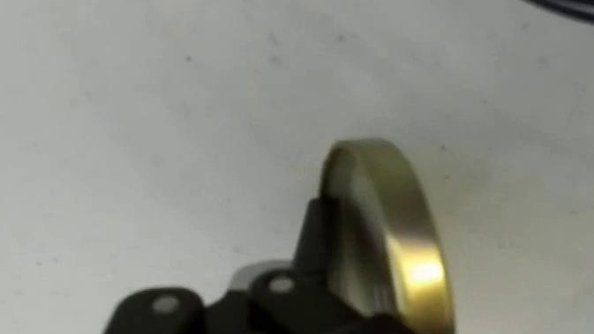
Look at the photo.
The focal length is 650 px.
The distance between the lens and the lid near (x=416, y=244) is 12.1 cm.
The camera is separated from the spot at (x=590, y=165) by 14.4 cm.
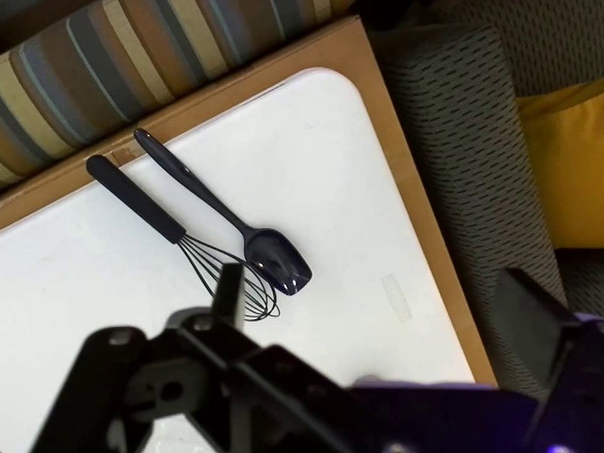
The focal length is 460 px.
The distance between the lens and the whisk near (x=136, y=200) is 48.5 cm.
The camera is separated from the spot at (x=126, y=116) by 53.5 cm.
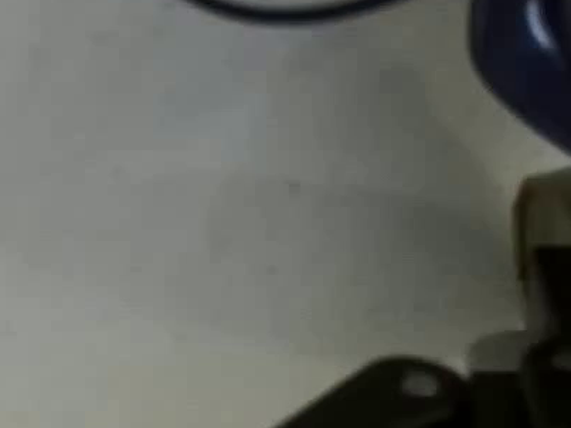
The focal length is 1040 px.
The distance between the lens and the spot at (x=123, y=14) is 14.3 cm.
The camera is separated from the spot at (x=140, y=384) by 16.1 cm.
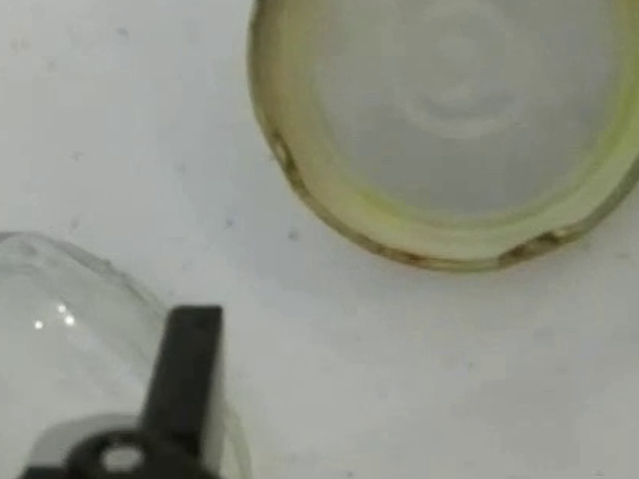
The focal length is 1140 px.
The distance between the lens and the lid near (x=462, y=64) is 18.4 cm.
The camera is separated from the spot at (x=153, y=440) by 11.9 cm.
